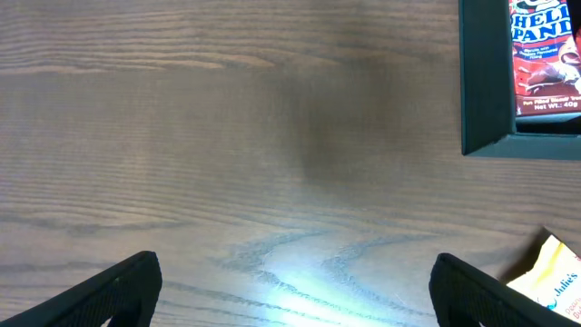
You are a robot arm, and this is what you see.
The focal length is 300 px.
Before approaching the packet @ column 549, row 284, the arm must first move 0.218m to the right and 0.129m down.
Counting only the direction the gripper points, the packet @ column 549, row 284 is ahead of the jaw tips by 0.107m.
